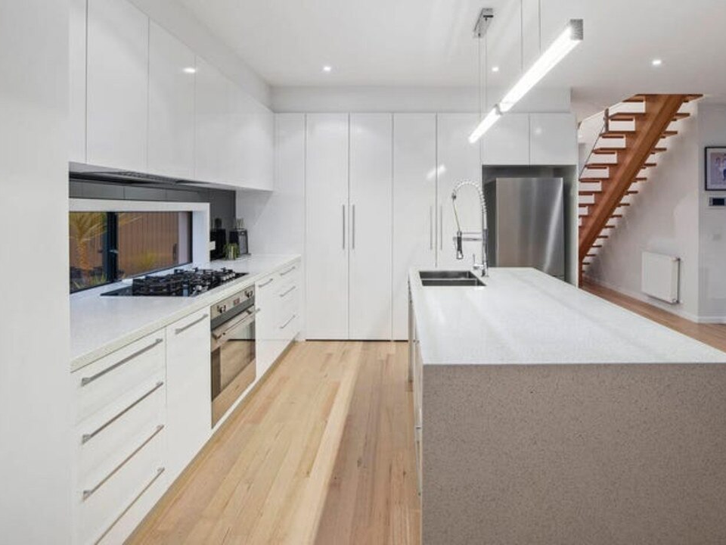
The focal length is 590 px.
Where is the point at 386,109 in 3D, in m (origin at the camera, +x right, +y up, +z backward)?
(0.23, 1.59, -5.75)

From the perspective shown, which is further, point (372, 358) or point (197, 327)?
point (372, 358)

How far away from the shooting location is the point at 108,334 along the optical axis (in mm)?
2092

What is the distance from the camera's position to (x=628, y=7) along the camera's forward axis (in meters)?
3.49

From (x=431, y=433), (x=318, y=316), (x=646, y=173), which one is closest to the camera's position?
(x=431, y=433)

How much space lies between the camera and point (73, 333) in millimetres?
2124

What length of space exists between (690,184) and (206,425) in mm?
5938

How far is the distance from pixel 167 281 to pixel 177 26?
1537mm

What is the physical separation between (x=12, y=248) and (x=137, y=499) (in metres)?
1.26

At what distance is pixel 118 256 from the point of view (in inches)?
140

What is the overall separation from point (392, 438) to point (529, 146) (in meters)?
3.41

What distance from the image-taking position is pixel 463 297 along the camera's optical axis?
286cm

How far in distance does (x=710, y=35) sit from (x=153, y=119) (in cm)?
371

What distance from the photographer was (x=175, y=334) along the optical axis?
8.54ft

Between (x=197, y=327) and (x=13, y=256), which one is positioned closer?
(x=13, y=256)

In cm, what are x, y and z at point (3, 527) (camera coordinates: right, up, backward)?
(-79, -56, -136)

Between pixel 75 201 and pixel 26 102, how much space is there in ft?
5.34

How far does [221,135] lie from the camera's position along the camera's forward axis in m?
4.11

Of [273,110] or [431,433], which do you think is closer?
[431,433]

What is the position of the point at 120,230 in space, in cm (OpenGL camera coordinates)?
(-141, 25, -355)

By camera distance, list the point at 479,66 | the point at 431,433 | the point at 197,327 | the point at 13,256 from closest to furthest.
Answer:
the point at 13,256
the point at 431,433
the point at 197,327
the point at 479,66

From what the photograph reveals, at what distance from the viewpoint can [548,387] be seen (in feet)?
5.40

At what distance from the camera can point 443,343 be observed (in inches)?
74.3
